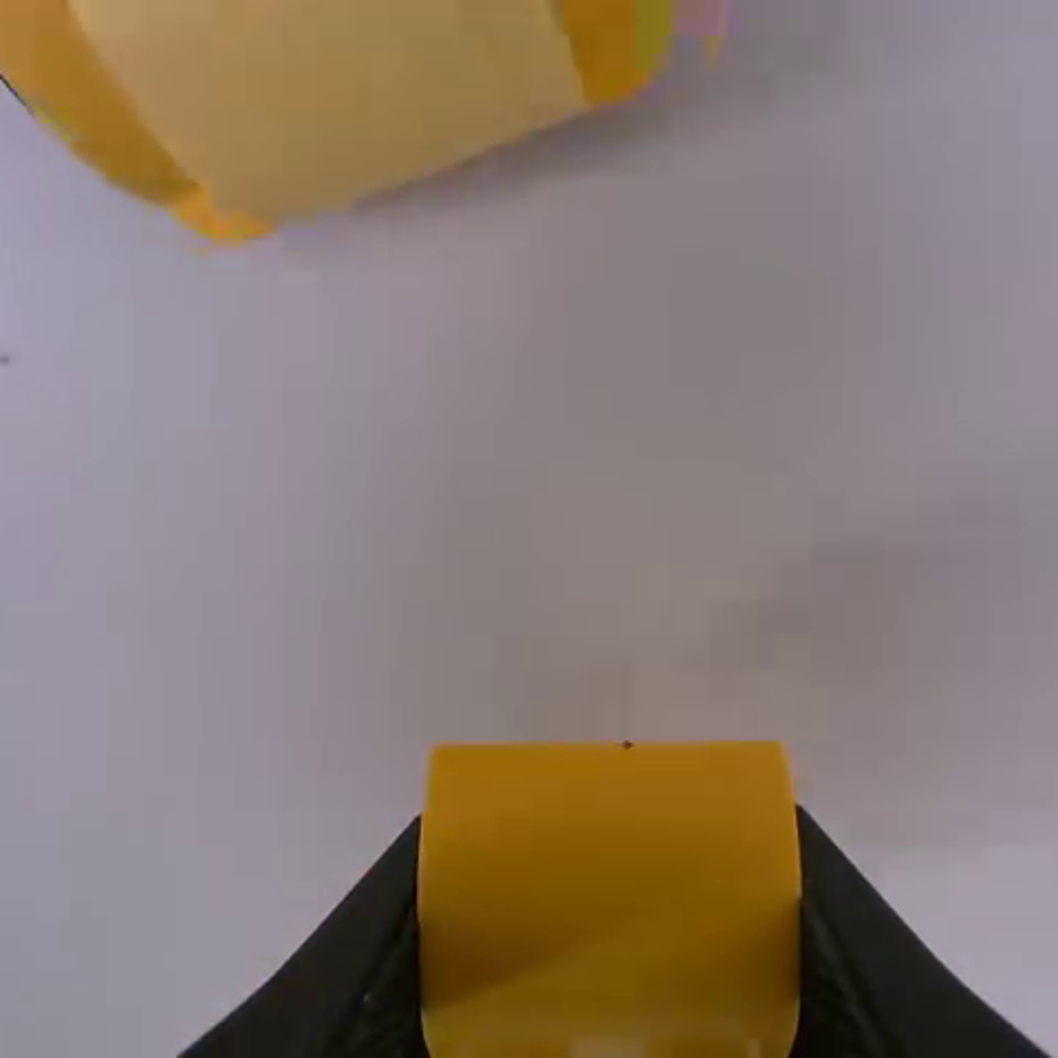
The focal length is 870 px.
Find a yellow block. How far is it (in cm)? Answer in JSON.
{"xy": [611, 887], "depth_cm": 7.9}
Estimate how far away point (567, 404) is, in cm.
11.0
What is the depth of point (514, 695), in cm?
12.9
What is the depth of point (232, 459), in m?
0.113
